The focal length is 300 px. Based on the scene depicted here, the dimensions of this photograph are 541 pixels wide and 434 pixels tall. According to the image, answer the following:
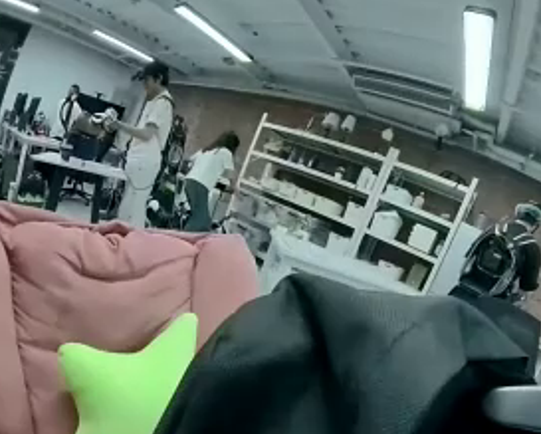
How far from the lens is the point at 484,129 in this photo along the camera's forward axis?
119.60 inches

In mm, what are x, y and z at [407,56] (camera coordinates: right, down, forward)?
(1339, -1842, 3060)

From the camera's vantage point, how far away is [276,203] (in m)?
4.14

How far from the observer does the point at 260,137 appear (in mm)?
4616

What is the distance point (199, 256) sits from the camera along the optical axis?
29.21 inches

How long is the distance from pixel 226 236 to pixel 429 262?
9.804 feet

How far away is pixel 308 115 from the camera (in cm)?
462.0

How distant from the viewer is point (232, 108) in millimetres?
5460

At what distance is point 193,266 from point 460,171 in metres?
3.66

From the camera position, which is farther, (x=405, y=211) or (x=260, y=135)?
(x=260, y=135)

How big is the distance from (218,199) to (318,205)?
148.3 cm

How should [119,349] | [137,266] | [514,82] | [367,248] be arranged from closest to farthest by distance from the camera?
[119,349] < [137,266] < [514,82] < [367,248]

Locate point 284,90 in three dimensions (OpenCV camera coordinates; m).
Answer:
(0.149, -2.015, 4.952)

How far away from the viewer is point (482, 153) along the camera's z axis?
10.251 ft

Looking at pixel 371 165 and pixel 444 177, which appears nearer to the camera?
pixel 444 177

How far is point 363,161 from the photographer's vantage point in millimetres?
3717

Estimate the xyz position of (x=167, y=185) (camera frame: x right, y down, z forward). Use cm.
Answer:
(-93.0, -30.3, 289.9)

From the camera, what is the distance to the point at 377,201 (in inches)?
138.35

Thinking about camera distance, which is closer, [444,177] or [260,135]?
[444,177]

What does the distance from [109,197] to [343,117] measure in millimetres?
3059

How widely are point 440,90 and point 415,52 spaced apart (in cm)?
48.7

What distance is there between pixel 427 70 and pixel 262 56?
2.39 meters

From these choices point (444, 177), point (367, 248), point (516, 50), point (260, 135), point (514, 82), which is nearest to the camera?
point (516, 50)
